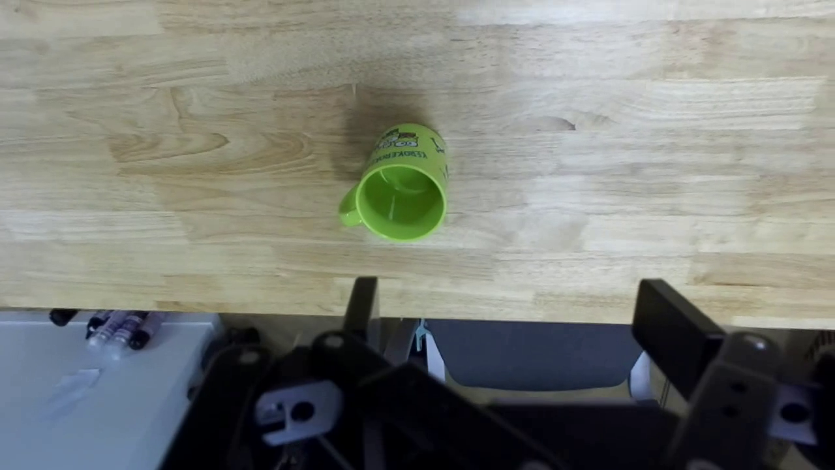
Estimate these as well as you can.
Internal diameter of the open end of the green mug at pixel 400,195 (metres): 0.080
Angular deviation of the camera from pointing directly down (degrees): 36
